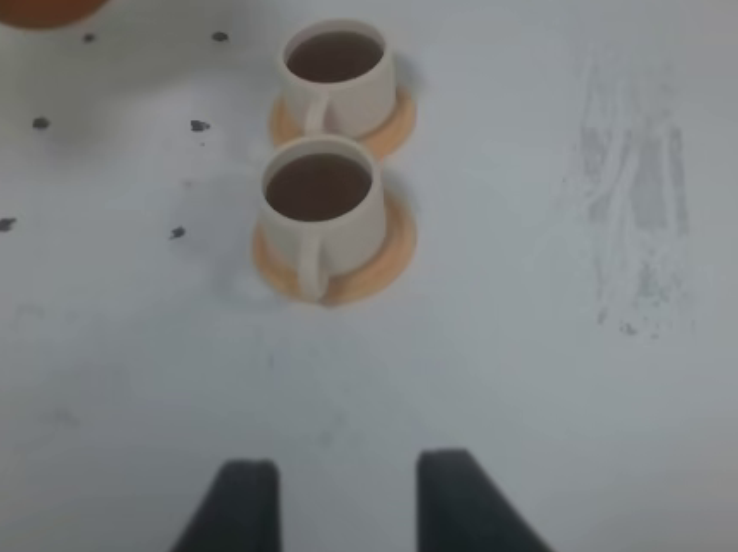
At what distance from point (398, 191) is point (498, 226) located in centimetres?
5.0

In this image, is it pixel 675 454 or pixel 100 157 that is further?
pixel 100 157

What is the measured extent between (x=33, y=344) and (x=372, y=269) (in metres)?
0.151

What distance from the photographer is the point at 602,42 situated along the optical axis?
0.545 metres

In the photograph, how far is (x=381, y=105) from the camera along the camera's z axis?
488mm

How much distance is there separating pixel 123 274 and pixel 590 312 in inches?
8.11

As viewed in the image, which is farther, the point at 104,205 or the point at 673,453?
the point at 104,205

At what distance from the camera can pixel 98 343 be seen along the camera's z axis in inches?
17.43

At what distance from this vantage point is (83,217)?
0.491m

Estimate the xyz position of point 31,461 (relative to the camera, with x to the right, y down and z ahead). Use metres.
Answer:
(-0.134, 0.074, 0.408)

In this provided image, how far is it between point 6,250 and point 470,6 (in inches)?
11.06

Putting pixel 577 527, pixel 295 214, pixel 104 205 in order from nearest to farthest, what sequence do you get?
1. pixel 577 527
2. pixel 295 214
3. pixel 104 205

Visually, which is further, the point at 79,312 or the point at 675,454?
the point at 79,312

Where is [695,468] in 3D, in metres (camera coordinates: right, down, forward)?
(0.118, 0.070, 0.391)

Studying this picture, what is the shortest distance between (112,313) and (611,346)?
212 mm

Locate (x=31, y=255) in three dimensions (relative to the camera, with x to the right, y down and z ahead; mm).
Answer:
(-158, -10, 478)

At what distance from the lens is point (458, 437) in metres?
0.404

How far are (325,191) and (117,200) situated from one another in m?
0.120

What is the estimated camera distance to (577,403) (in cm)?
41.0

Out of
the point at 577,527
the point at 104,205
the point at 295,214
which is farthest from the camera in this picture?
the point at 104,205

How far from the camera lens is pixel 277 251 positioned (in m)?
0.430

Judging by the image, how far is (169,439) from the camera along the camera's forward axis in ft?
1.348

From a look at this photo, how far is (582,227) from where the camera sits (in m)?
0.465
